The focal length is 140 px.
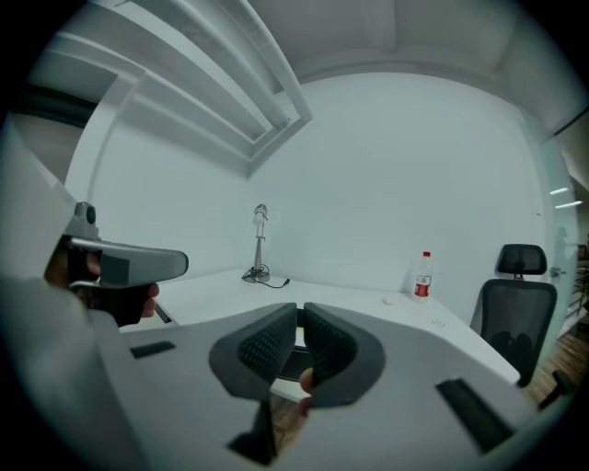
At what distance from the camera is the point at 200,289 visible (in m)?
0.536

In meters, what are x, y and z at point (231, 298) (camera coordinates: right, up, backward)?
(-0.268, -0.267, -0.507)

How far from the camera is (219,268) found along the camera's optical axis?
842 millimetres

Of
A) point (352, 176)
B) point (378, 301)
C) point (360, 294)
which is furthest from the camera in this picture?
point (352, 176)

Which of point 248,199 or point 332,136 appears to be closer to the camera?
point 332,136

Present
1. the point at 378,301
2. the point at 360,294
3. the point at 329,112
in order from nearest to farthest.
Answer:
the point at 378,301 < the point at 360,294 < the point at 329,112

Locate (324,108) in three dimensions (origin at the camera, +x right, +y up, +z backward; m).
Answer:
(0.204, 0.932, -0.813)

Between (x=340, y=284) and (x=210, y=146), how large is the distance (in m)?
1.162

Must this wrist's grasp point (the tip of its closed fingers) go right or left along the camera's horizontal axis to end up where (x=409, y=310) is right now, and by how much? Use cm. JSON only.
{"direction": "right", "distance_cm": 44.4}

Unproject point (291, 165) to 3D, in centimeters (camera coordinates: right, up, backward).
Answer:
(-3.9, 46.6, -88.9)

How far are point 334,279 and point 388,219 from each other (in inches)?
16.94

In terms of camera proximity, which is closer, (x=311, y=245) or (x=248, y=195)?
(x=311, y=245)

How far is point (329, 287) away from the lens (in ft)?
2.317

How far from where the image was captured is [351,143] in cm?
72.9

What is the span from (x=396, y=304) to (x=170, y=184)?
3.963 ft

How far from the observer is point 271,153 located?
968mm

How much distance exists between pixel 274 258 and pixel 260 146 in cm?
90.4

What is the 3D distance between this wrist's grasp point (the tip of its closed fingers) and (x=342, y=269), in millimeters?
678

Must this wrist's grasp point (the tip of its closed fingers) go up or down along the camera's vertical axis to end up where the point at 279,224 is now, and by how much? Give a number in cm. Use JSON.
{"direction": "up", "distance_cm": 11.5}

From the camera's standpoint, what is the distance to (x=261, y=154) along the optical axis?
1.010m

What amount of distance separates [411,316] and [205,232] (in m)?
1.086

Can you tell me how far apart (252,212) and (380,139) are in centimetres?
98.0

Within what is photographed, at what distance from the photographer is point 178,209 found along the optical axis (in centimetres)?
59.7

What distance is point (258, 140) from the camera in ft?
3.429

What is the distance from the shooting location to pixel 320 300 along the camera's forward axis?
551 mm

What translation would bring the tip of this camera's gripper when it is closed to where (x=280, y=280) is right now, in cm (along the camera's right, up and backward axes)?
(-9.2, -22.4, -68.8)

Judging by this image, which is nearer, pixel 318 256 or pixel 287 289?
pixel 287 289
